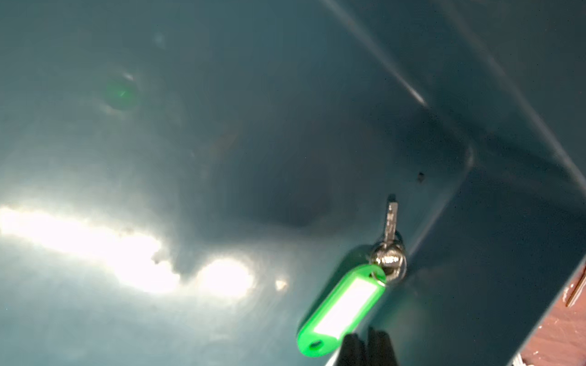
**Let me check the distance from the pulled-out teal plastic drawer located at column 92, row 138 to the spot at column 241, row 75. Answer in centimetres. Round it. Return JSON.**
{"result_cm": 5}

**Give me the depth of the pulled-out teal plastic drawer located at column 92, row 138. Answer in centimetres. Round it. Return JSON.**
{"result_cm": 10}

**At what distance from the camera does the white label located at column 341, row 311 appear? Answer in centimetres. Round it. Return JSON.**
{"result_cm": 14}

